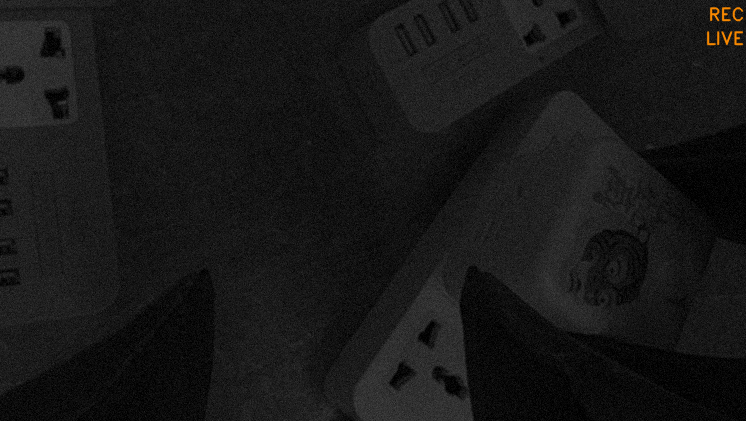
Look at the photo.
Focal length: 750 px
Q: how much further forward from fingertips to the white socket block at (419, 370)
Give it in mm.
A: 47
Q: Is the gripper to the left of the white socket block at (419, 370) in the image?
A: yep
